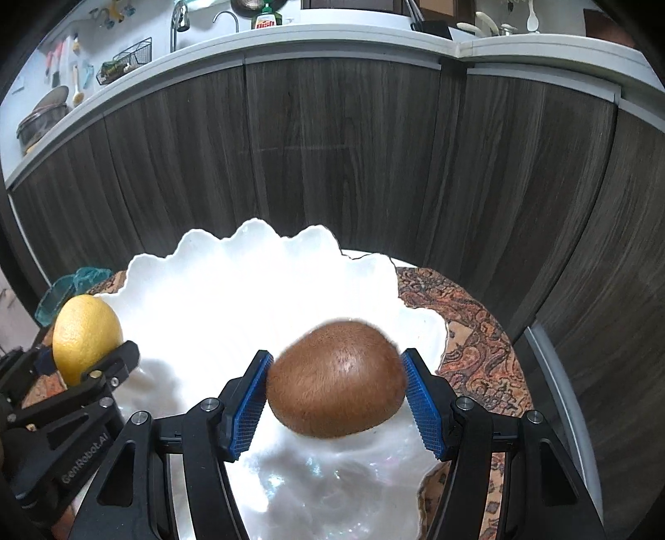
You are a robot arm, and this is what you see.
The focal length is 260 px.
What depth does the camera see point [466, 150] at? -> Approximately 0.421m.
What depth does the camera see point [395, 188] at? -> Approximately 0.558m.
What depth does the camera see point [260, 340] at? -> Approximately 0.204m.
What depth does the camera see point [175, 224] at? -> Approximately 0.573m.
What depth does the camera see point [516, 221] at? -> Approximately 0.311m.
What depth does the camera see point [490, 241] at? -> Approximately 0.389m.
